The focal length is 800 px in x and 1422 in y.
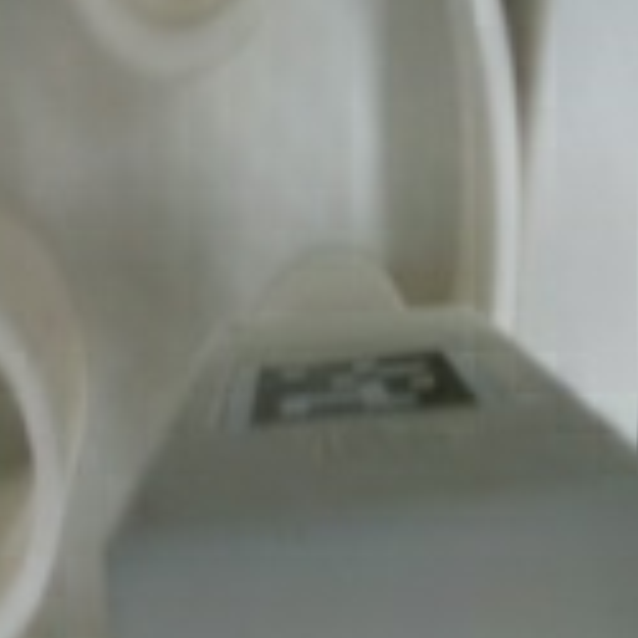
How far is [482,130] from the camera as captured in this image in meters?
0.11

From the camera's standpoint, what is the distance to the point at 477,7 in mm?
107

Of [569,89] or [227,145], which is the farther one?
[227,145]

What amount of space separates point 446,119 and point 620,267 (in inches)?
1.13

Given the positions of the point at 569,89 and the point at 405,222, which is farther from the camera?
the point at 405,222

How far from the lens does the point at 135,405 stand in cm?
13.6

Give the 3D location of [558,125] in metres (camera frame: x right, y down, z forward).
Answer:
(0.033, -0.015, 0.110)

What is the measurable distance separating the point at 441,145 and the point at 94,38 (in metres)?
0.06

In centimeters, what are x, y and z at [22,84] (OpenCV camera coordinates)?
(-4.6, -2.1, 12.5)

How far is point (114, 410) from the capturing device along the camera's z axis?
0.446ft

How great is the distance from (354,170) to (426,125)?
0.040 ft

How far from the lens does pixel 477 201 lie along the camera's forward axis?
0.391ft

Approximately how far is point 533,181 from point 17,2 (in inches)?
3.08

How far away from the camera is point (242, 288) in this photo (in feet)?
0.44

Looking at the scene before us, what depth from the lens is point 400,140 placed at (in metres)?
0.13

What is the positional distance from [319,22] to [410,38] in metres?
0.01

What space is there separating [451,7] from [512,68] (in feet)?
0.03

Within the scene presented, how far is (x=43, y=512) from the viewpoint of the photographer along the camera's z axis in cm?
11.9

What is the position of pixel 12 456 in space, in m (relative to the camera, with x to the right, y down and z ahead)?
(-0.051, 0.013, 0.134)

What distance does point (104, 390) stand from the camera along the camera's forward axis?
5.33 inches
